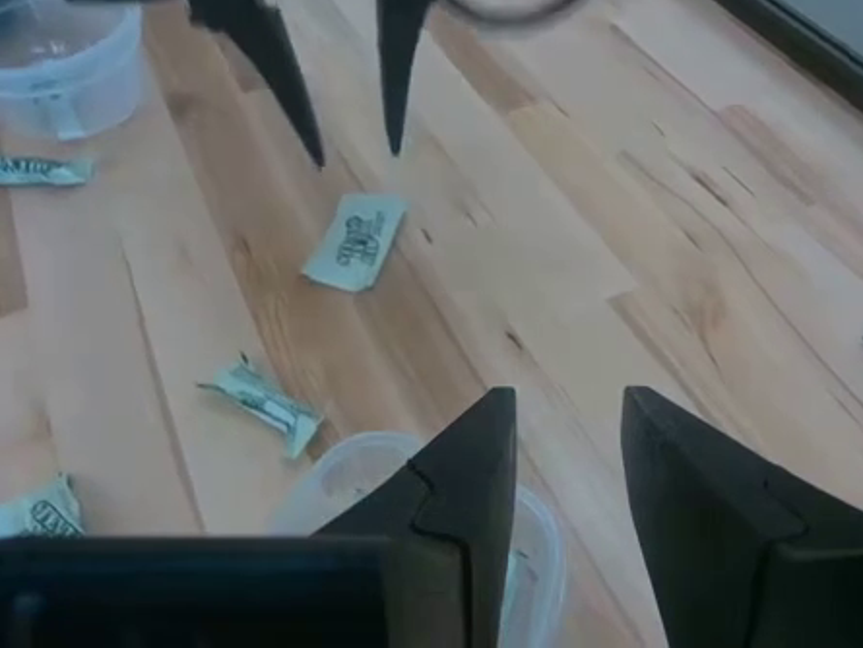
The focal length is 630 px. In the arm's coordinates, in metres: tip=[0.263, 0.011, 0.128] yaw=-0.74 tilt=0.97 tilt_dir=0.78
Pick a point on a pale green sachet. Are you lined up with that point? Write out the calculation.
Pale green sachet: at (346, 260)
Going straight down, the gripper lands at: (506, 588)
Offset right in the picture ≈ -0.081 m
Offset up in the picture ≈ 0.151 m
Picture right, in the arm's axes = (cos(yaw), sin(yaw)) = (cos(-0.74), sin(-0.74)) = (0.738, -0.674)
Picture up, in the arm's axes = (-sin(yaw), cos(yaw)) = (0.674, 0.738)
Move = offset right · picture right + offset up · picture up = -0.081 · (0.738, -0.674) + 0.151 · (0.674, 0.738) = (0.042, 0.166) m
Goal = tip + move = (0.263, 0.011) + (0.042, 0.166) = (0.305, 0.177) m
Distance to move = √(0.042² + 0.166²) = 0.171 m
Lined up (within 0.02 m)? 0.171 ≥ 0.02, so no
